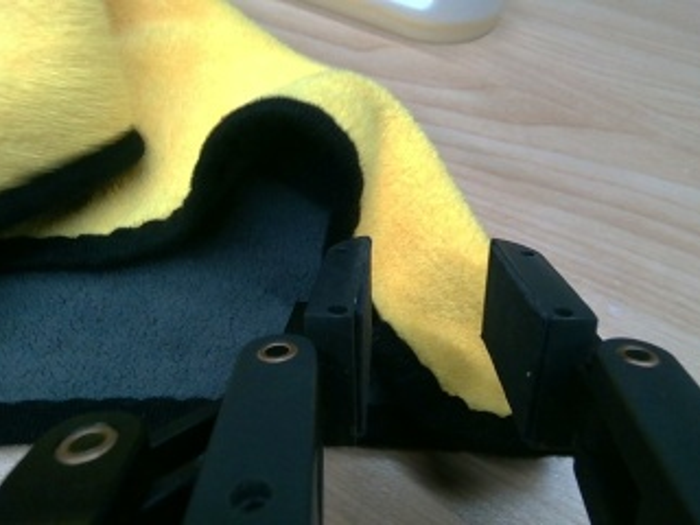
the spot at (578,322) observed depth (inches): 2.7
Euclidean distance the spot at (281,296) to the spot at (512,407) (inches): 2.4
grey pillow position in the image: not in view
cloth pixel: (421,263)
